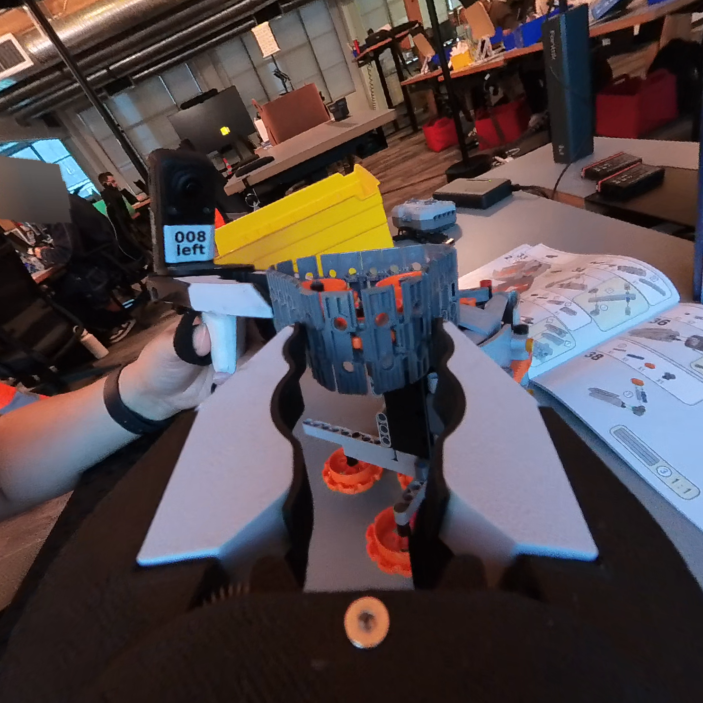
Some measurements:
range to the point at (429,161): 4.003 metres.
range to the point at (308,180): 1.669 metres.
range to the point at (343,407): 0.330 metres.
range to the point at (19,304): 2.190 metres.
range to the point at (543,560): 0.059 metres.
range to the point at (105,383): 0.348 metres.
